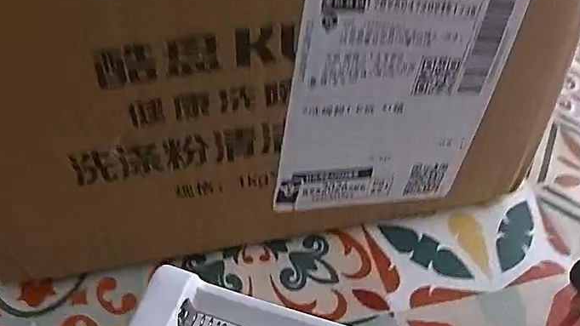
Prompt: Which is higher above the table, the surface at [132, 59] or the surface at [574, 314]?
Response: The surface at [132, 59]

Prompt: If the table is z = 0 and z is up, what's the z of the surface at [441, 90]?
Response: Approximately 7.2 centimeters

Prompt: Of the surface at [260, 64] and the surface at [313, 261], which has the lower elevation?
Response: The surface at [313, 261]

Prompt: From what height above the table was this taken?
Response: Approximately 17.5 centimeters

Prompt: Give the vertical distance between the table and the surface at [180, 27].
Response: Approximately 10.5 centimeters

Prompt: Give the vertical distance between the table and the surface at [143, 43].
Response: Approximately 10.2 centimeters

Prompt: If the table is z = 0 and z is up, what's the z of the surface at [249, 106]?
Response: Approximately 7.5 centimeters

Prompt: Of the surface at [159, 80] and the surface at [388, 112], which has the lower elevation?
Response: The surface at [388, 112]

